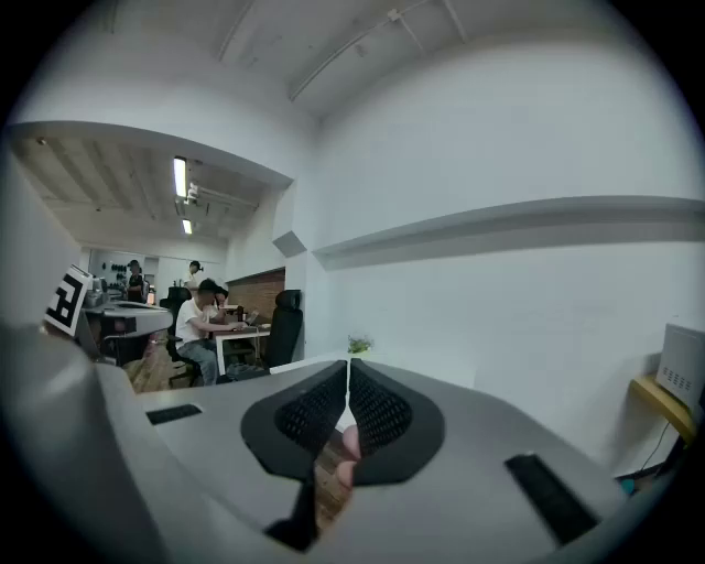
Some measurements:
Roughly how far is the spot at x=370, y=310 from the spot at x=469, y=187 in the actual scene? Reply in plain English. Measured point to point, the spot at x=370, y=310 and the spot at x=469, y=187 are 863 millimetres apart.
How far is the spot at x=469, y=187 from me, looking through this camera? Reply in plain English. The spot at x=469, y=187 lies at roughly 565 millimetres from the camera.
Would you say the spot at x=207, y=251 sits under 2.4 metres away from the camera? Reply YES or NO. NO
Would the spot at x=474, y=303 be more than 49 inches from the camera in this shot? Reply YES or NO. NO
